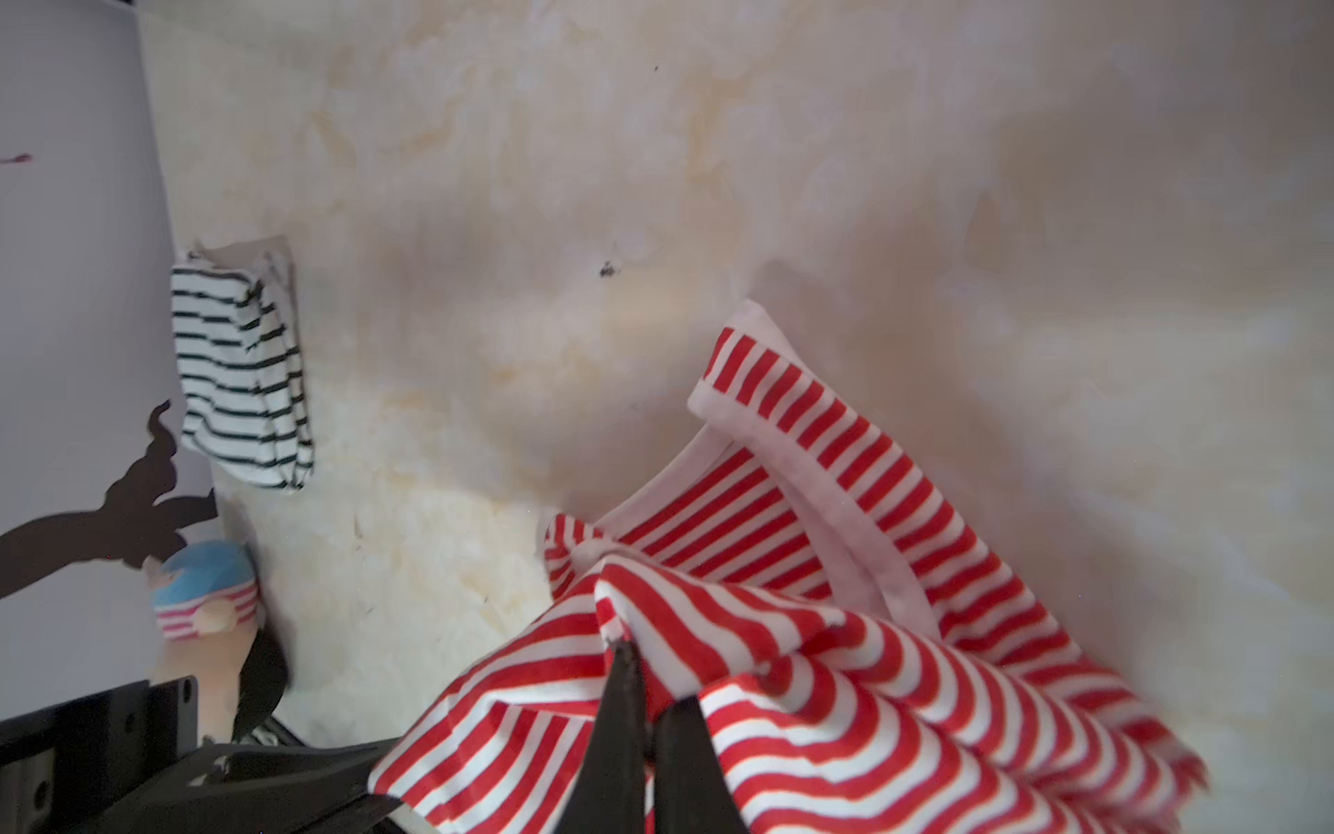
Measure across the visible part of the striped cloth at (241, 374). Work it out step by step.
Physical span ~ 16.0 cm
Opposite edges: (233, 270), (251, 483)
Span in the image = sqrt((251 - 233)**2 + (483 - 270)**2) = 214 px
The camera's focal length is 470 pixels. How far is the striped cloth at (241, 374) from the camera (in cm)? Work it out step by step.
Distance = focal length * physical span / span in the image = 470 * 16.0 / 214 = 35.1 cm
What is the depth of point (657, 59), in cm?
18.7
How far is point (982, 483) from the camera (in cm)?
15.1
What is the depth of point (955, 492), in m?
0.155
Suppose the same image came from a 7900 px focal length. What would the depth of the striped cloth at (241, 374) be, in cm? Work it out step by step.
Distance = focal length * physical span / span in the image = 7900 * 16.0 / 214 = 590.7 cm
